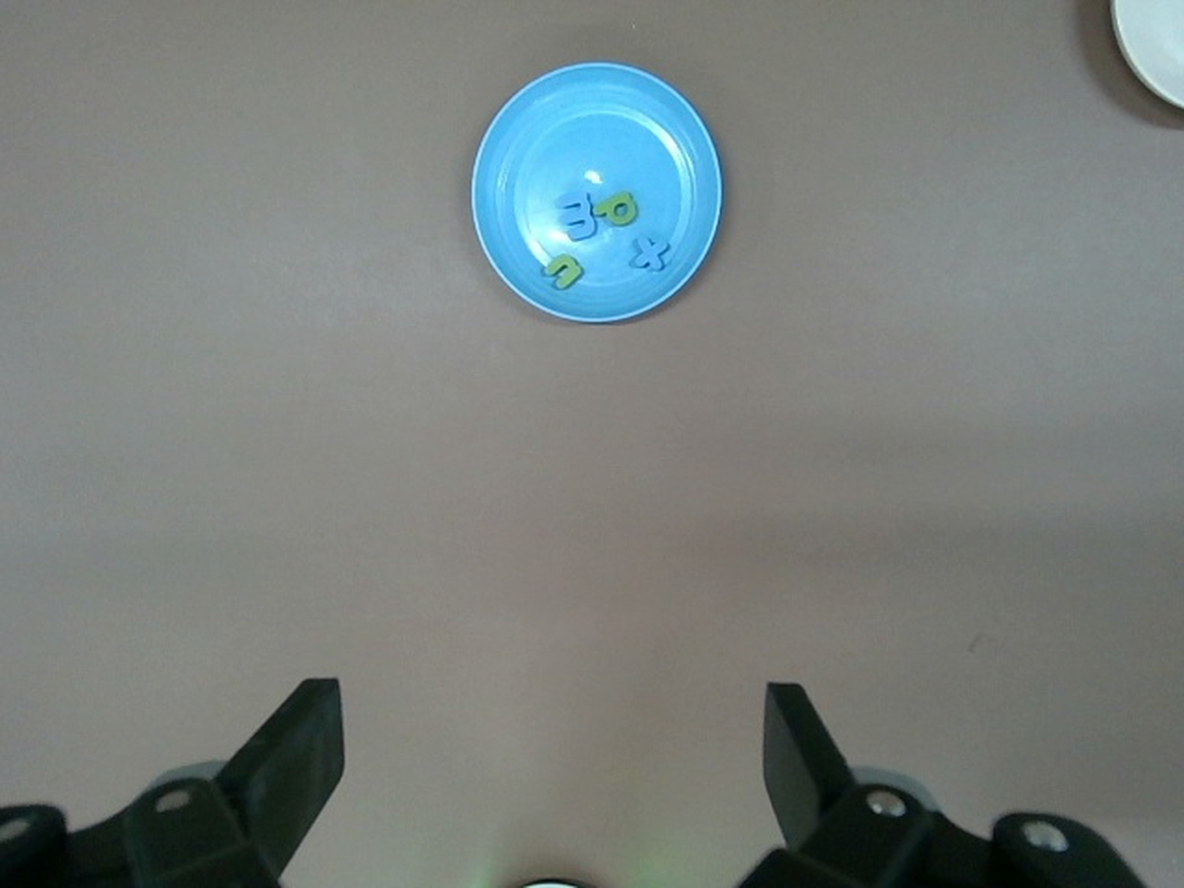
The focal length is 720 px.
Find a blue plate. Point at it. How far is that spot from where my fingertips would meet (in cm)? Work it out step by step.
Where the fingertips would meet: pixel (552, 723), depth ≈ 16.4 cm
Blue plate: pixel (598, 189), depth ≈ 58.8 cm
Ahead = object depth − fingertip depth = 58.8 − 16.4 = 42.4 cm
Right of the fingertips ≈ 1.1 cm
Down from the fingertips ≈ -27.8 cm
Distance = √(ahead² + right² + down²) = √(42.4² + 1.1² + (-27.8)²) = 50.7 cm
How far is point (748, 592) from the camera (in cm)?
64.0
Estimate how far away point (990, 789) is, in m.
0.658
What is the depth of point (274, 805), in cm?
12.0
